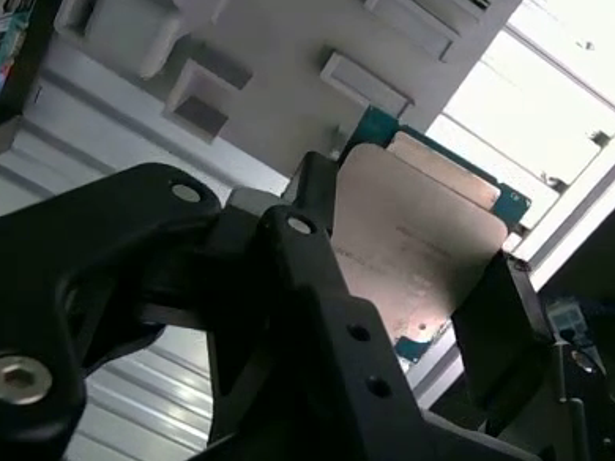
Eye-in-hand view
For this image, determine the depth of pixel (174, 314). A rough figure will do.
0.10 m

Which one is deeper in the image, pixel (95, 401) or pixel (499, 370)?
Pixel (95, 401)

depth of pixel (344, 226)
A rough figure will do.
0.14 m

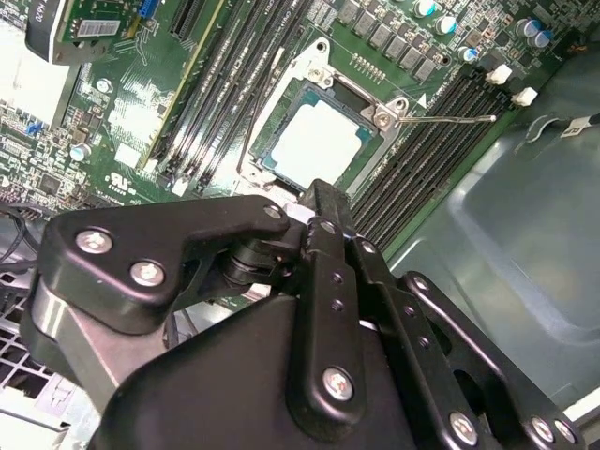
For this image, determine the depth of pixel (105, 417). A rough figure will do.
0.05 m

Which one is deeper in the image, pixel (381, 131) or pixel (435, 398)?
Pixel (381, 131)

depth of pixel (528, 288)
A rough figure will do.
0.16 m

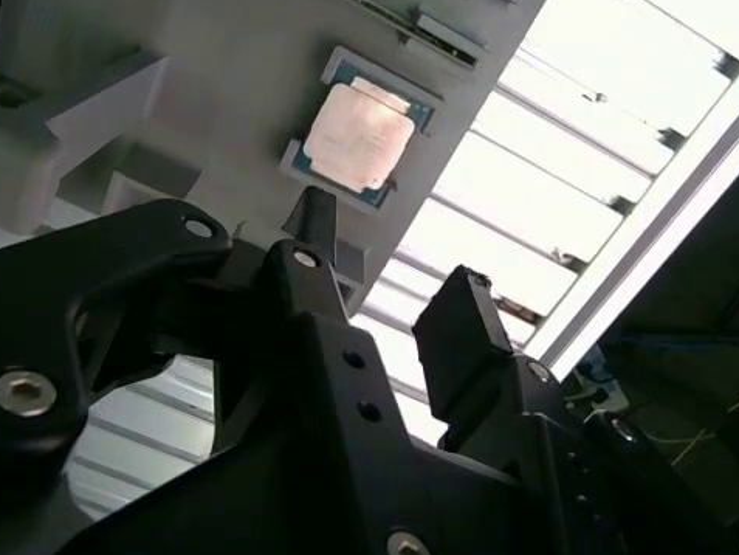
For this image, determine the depth of pixel (388, 248). A rough figure will do.
0.33 m

Which one is deeper in the image, pixel (116, 273) or pixel (637, 115)?
Pixel (637, 115)

depth of pixel (429, 196)
A rough figure will do.
0.32 m

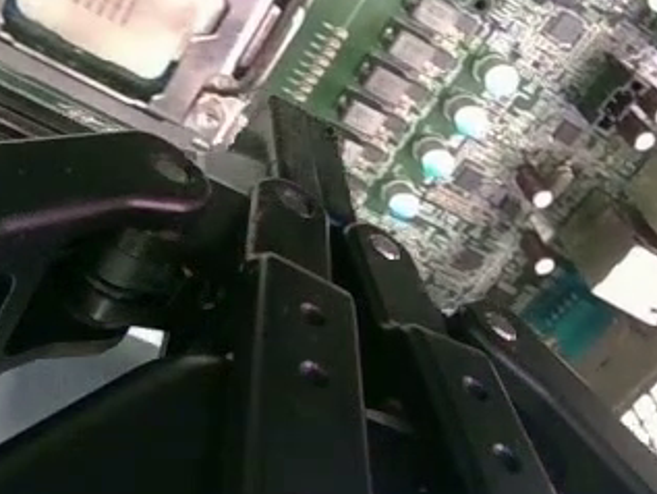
For this image, determine the depth of pixel (616, 277). A rough figure will do.
0.22 m

Which one is deeper in the image, pixel (46, 104) or pixel (222, 200)?
Pixel (46, 104)

depth of pixel (343, 148)
A rough figure will do.
0.21 m

